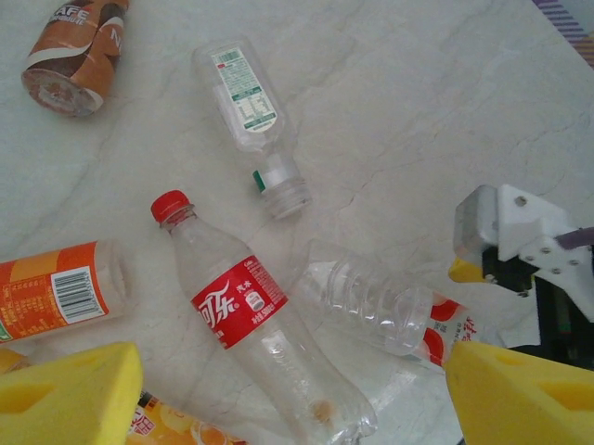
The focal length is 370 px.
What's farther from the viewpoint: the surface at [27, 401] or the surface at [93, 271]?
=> surface at [93, 271]
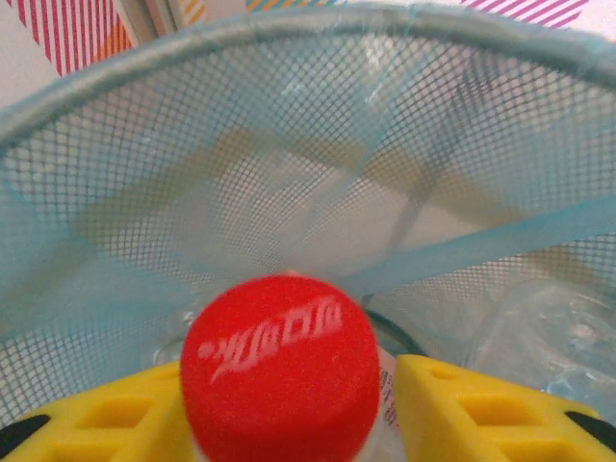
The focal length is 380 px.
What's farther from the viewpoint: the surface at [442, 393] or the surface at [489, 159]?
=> surface at [489, 159]
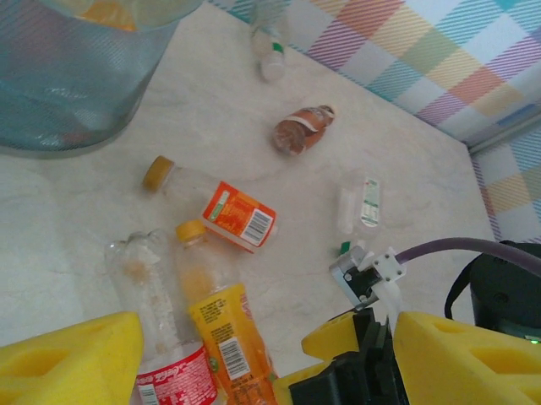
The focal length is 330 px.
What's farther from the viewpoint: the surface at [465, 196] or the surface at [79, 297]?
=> surface at [465, 196]
